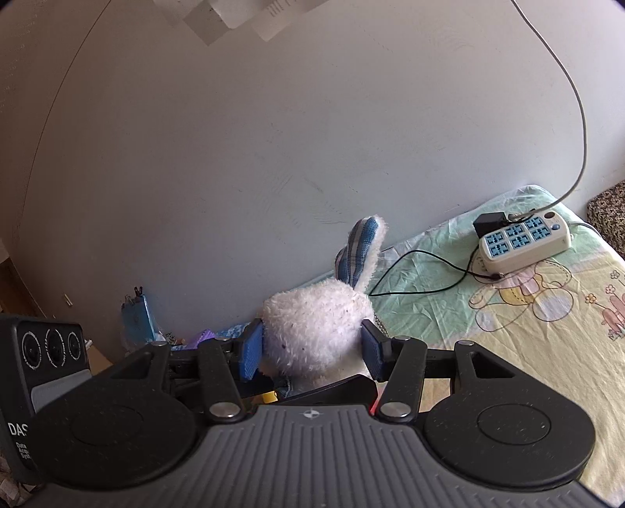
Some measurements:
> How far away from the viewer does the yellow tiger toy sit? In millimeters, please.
not found
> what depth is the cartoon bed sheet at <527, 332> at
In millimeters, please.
290 millimetres
